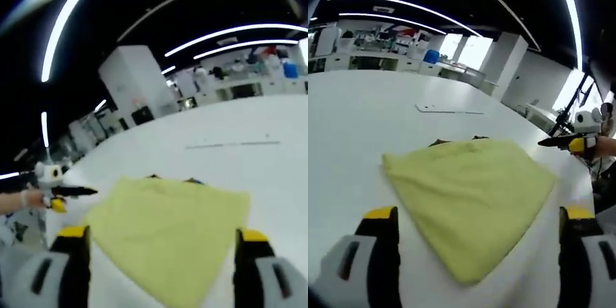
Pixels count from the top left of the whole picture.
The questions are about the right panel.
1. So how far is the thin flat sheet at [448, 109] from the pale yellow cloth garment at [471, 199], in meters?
The distance is about 0.354 meters.
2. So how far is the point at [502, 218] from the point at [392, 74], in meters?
The distance is about 0.828 meters.
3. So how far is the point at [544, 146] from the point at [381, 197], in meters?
The distance is about 0.409 meters.
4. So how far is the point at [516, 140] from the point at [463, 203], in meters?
The distance is about 0.368 meters.
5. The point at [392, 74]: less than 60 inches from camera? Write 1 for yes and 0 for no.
1
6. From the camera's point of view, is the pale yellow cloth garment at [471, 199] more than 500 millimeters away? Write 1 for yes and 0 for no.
0
